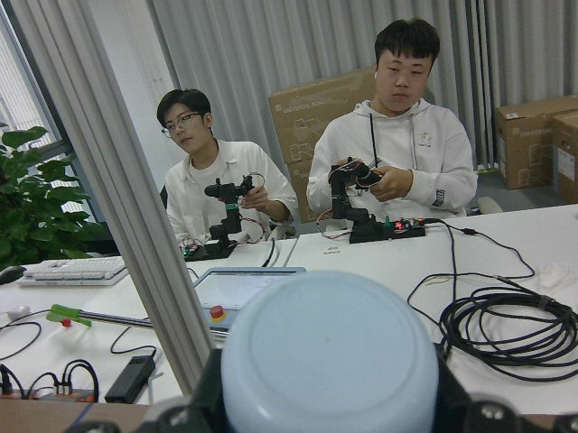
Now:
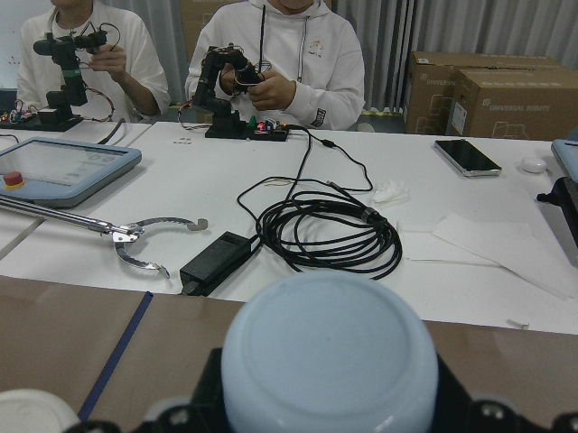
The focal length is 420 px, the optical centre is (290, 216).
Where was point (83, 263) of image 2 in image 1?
hidden
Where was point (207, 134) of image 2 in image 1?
[351, 241]
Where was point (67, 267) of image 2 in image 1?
hidden
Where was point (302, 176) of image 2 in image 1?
[458, 270]
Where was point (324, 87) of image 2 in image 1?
[439, 170]
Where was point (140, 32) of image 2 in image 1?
[260, 156]
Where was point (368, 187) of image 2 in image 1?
[530, 272]
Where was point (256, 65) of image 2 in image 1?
[372, 166]
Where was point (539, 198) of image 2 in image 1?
out of view
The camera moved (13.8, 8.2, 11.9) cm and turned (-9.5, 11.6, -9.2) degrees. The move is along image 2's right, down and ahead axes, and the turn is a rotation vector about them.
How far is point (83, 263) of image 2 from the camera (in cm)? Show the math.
Same point in image 1: hidden, so can't triangulate
Estimated depth ≈ 62.2 cm
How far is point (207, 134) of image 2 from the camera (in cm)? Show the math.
Same point in image 1: (351, 241)
Lens distortion: small
Without the rotation = (351, 241) rotated by (9.5, -11.6, 9.2) degrees = (267, 174)
Shift in x = 267 - 207 = 60 px
Pixels from centre = 267 - 290 = -23 px
Depth = (focal length * move right - pixels from centre * move ahead) / shift = (420 * 13.8 - (-23) * 11.9) / 60 = (5796 - (-273.7)) / 60 = 6069.7 / 60 = 101.2 cm
